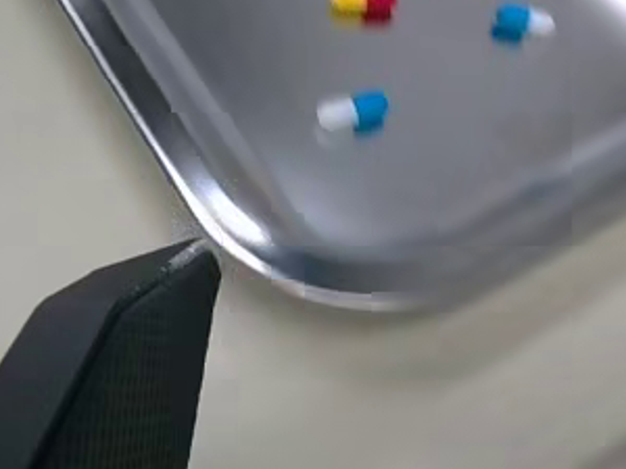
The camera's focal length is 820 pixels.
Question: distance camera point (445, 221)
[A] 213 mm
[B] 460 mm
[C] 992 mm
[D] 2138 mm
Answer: A

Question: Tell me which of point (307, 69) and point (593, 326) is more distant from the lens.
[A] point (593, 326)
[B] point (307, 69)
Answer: B

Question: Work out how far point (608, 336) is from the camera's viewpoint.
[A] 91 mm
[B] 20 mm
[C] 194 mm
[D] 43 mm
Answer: C

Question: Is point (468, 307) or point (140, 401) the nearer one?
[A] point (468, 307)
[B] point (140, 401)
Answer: B

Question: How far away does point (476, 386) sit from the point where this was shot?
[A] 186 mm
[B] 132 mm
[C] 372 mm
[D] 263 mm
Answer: A

